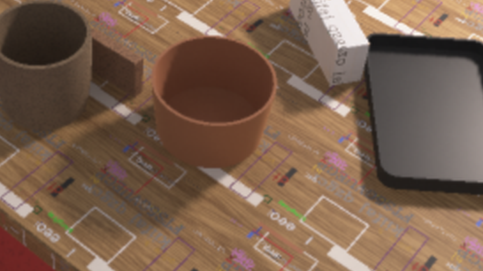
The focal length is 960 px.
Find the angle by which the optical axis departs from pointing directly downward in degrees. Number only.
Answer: 41
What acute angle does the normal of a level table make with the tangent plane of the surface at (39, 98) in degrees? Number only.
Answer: 3
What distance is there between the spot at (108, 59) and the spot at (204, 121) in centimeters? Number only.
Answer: 11.8
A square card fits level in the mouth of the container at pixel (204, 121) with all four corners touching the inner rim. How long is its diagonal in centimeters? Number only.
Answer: 11.6
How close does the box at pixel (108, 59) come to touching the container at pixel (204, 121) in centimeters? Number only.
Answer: 2.4
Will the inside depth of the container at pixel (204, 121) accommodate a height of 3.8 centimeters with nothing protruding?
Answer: yes
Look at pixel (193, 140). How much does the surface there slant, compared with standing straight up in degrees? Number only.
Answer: 6
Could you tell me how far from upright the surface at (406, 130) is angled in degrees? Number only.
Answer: 90
